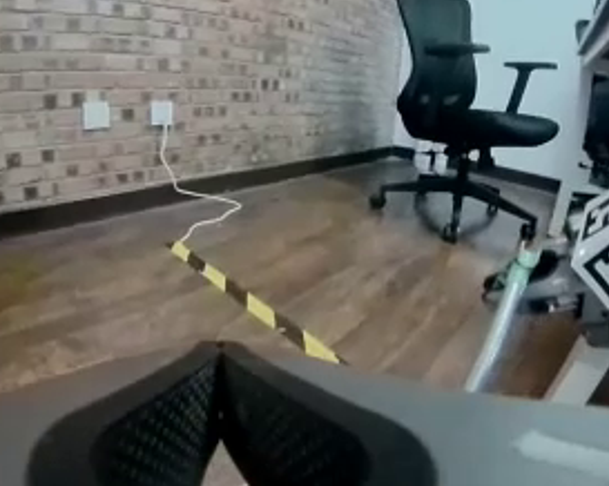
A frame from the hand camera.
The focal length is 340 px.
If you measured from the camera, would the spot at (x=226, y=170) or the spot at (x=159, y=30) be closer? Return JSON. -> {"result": "spot at (x=159, y=30)"}
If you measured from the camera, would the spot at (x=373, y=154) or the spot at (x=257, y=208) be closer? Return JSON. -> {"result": "spot at (x=257, y=208)"}
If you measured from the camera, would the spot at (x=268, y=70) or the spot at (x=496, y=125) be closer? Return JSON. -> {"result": "spot at (x=496, y=125)"}
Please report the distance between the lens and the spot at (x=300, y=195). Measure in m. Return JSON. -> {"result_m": 1.56}
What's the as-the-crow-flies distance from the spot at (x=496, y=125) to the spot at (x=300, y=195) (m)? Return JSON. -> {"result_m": 0.85}
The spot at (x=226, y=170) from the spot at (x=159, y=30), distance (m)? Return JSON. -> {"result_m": 0.66}
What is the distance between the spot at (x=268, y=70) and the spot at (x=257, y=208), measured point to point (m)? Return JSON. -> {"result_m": 0.66}
